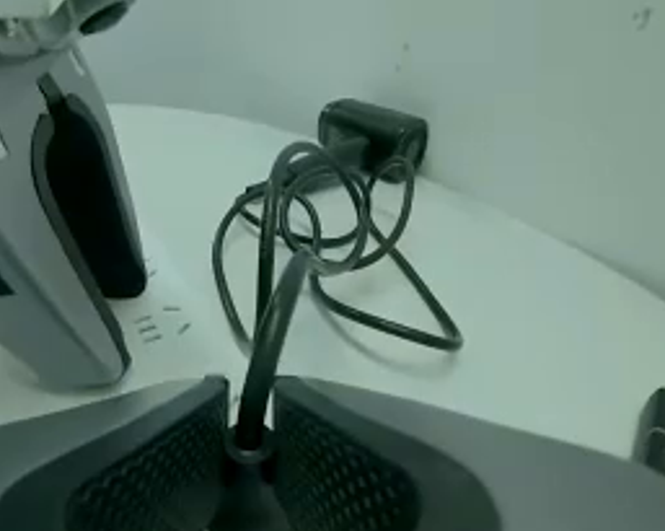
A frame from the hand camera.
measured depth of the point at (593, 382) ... 8.3 in
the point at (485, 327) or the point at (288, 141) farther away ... The point at (288, 141)
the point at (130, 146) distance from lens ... 15.9 in
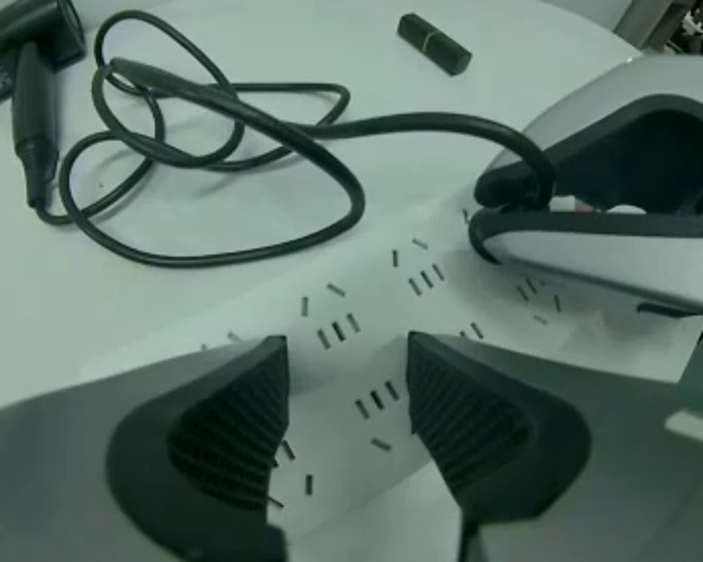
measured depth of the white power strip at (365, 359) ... 5.5 in
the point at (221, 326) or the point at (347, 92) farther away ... The point at (347, 92)
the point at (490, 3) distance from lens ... 10.1 in
